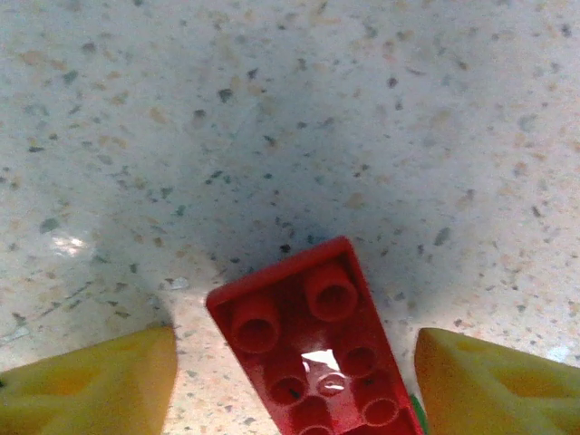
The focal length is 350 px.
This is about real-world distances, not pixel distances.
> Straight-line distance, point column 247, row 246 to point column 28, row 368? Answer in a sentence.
A string stretched from point column 247, row 246 to point column 28, row 368 would measure 0.050m.
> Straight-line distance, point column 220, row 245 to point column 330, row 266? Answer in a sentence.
A string stretched from point column 220, row 245 to point column 330, row 266 would measure 0.029m.
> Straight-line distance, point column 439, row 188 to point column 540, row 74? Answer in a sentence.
A string stretched from point column 439, row 188 to point column 540, row 74 would measure 0.033m.
